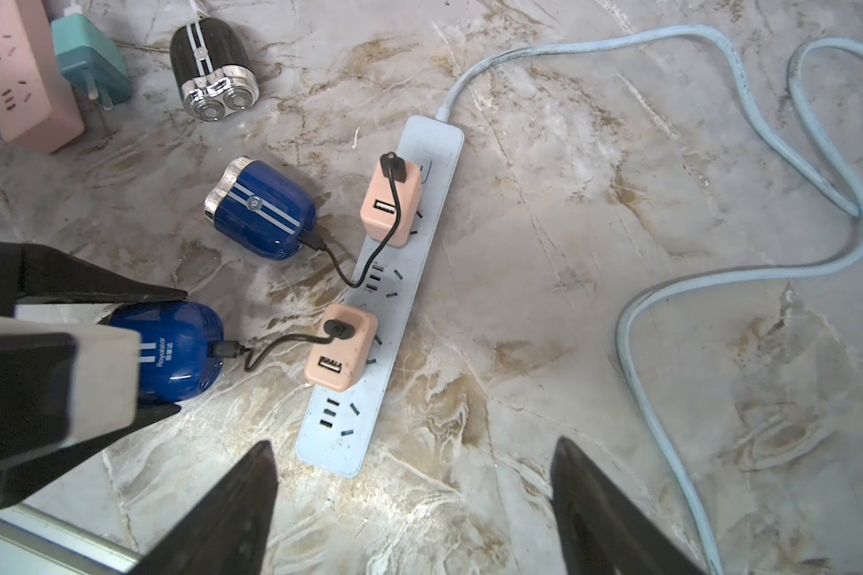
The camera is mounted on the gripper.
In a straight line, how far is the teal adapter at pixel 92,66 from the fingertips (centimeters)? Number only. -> 34.3
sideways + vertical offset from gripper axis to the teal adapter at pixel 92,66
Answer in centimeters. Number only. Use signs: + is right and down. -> -24.1, -8.9
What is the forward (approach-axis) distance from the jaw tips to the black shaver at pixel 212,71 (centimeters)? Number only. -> 22.5
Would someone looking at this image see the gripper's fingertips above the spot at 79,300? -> No.
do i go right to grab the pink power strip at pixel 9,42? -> No.
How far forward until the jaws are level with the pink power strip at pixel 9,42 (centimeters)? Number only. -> 24.8
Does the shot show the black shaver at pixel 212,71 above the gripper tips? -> Yes.
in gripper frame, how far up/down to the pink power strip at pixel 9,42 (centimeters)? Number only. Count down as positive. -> -10.4
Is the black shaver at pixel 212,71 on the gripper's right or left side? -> left
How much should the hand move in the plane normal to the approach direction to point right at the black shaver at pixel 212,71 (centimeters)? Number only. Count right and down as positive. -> -15.0, -8.5
